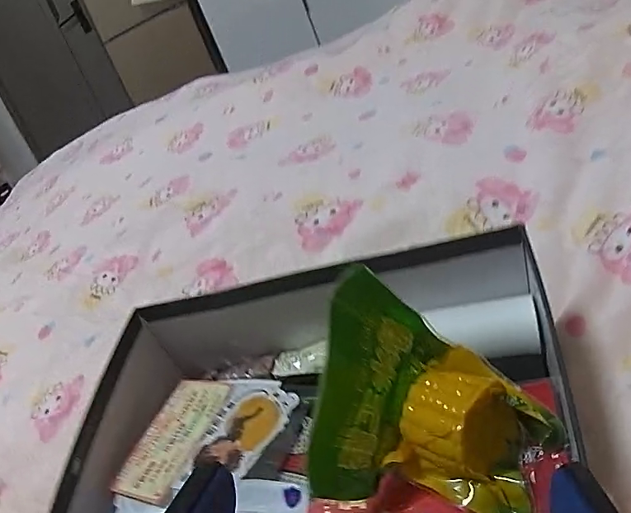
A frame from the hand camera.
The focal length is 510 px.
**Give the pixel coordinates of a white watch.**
not in the image

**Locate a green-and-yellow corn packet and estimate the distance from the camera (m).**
column 431, row 420, 0.214 m

